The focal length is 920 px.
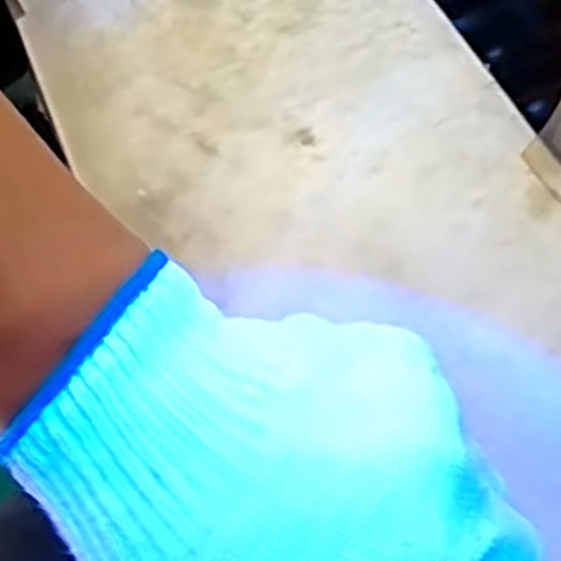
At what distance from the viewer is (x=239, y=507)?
217 mm

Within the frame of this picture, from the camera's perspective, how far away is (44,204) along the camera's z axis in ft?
0.789

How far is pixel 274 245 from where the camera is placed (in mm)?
572

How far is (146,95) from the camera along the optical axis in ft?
2.138

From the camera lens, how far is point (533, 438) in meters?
0.506

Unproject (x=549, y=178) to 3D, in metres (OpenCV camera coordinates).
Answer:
(0.175, -0.067, 0.600)

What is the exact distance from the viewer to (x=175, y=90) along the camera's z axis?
0.656 metres

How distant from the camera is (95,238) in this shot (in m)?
0.243

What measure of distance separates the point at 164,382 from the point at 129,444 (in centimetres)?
1.7

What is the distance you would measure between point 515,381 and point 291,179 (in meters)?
0.194

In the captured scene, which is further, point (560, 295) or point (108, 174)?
point (108, 174)

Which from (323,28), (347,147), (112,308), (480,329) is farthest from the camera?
(323,28)

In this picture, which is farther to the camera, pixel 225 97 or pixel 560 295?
pixel 225 97

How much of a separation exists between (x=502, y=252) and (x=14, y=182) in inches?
15.44

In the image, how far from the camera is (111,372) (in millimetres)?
229

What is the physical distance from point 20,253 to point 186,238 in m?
0.356

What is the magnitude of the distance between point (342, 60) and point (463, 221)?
16.4cm

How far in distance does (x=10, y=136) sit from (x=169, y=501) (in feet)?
0.342

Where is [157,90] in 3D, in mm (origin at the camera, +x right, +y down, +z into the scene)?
(-89, -137, 654)

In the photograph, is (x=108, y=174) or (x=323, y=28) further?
(x=323, y=28)

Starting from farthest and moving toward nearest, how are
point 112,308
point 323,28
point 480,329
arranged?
point 323,28
point 480,329
point 112,308

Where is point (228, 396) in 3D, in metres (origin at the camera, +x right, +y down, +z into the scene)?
(-0.013, 0.029, 0.231)

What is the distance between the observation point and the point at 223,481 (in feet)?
0.723
